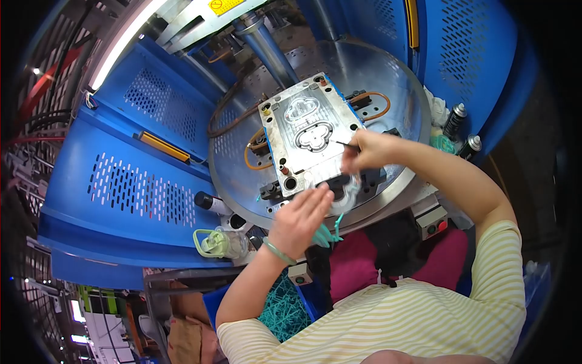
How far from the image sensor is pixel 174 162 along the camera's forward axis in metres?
0.74

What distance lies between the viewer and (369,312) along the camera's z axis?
0.785 ft

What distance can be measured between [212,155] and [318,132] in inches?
25.05

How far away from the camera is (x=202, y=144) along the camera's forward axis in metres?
0.97

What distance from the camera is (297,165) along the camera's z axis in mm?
451

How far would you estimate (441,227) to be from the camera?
0.48 meters

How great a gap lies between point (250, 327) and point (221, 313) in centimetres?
7.7

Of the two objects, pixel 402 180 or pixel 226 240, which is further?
pixel 226 240

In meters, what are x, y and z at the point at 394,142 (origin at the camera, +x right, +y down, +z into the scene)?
(0.174, -0.071, 0.246)

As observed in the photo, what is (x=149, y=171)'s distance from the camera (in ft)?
1.99

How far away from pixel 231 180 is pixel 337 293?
611 mm

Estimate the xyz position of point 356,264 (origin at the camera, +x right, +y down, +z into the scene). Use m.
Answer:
(0.254, 0.264, 0.570)

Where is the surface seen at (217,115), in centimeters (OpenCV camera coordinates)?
(-39.4, -43.7, 100.7)

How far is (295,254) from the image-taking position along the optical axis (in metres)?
0.29

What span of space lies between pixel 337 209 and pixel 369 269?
0.37m

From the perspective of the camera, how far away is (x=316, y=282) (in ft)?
3.49

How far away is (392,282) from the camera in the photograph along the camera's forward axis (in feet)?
1.27

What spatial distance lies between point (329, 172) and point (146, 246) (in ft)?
2.13

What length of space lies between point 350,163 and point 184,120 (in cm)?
97.2
